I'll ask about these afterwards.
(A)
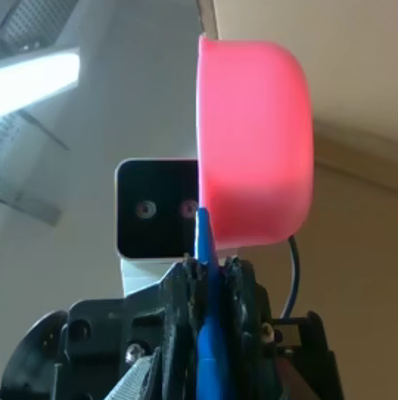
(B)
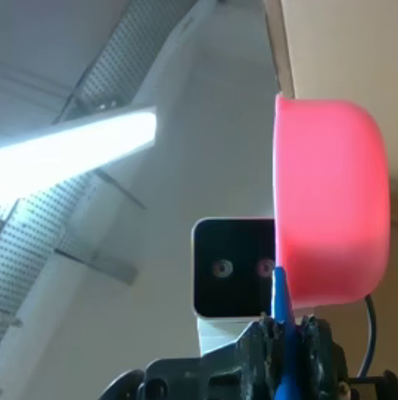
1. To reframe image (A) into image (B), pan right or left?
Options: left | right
left
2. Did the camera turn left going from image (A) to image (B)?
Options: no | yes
yes
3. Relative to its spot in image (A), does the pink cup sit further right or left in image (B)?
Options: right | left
right
